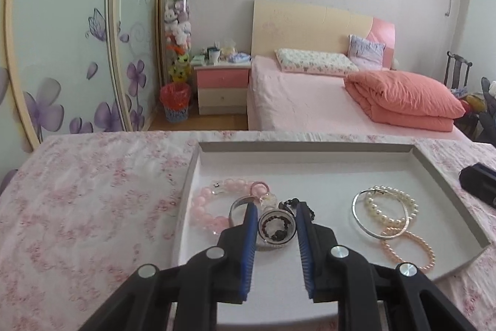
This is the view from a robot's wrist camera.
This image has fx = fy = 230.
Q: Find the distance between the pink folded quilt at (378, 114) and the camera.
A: 1.129 m
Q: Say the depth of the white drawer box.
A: 1.840 m
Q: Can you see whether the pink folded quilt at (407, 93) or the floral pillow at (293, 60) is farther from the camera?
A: The floral pillow
